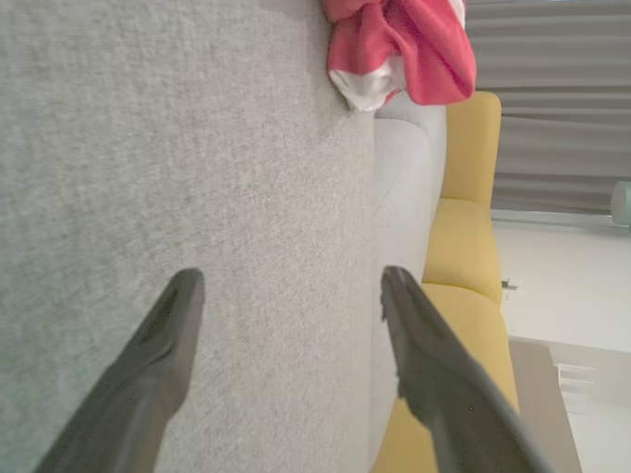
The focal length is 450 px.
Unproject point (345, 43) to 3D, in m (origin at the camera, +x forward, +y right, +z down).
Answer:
(0.214, 0.014, -0.090)

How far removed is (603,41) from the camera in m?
3.16

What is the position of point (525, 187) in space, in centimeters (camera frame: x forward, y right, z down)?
(362.2, 163.2, -38.3)

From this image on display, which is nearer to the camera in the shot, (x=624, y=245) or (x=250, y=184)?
(x=250, y=184)

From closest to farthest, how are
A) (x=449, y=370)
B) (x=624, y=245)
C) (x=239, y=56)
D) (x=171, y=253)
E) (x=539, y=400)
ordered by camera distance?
(x=449, y=370), (x=171, y=253), (x=239, y=56), (x=539, y=400), (x=624, y=245)

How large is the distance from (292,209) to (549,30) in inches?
146.81

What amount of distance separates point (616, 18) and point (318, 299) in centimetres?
380.6

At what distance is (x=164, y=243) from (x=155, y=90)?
0.129 feet

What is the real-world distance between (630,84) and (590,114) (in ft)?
0.97

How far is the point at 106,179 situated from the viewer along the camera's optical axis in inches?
3.91

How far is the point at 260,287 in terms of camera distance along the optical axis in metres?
0.17

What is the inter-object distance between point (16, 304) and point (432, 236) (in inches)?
86.83

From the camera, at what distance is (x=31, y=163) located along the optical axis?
0.08 metres

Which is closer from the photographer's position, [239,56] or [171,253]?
[171,253]

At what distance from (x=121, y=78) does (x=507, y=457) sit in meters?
0.10

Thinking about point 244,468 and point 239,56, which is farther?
point 244,468

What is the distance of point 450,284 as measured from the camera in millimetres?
1802

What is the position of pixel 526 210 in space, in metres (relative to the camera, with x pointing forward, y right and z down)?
(3.681, 1.667, -0.206)

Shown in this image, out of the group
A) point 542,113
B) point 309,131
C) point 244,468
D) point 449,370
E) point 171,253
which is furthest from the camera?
point 542,113

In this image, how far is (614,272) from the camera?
2605 millimetres

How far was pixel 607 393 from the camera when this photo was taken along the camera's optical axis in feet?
6.37

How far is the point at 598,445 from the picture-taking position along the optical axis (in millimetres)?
1747

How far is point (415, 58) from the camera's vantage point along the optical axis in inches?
8.43
